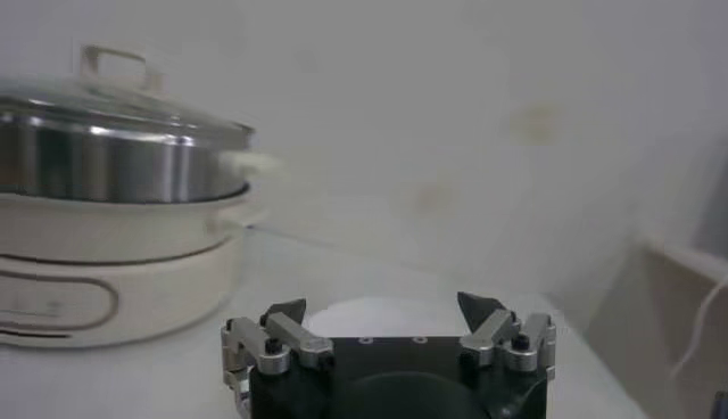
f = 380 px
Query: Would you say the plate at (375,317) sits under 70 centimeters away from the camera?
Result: Yep.
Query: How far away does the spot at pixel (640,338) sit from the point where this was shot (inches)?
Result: 29.4 inches from the camera.
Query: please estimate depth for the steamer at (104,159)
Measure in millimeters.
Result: 316 millimeters or so.
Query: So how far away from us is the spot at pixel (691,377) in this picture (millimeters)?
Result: 537 millimeters or so.
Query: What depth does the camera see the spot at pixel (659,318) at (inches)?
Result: Estimated at 27.9 inches.
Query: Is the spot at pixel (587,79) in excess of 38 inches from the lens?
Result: Nope.
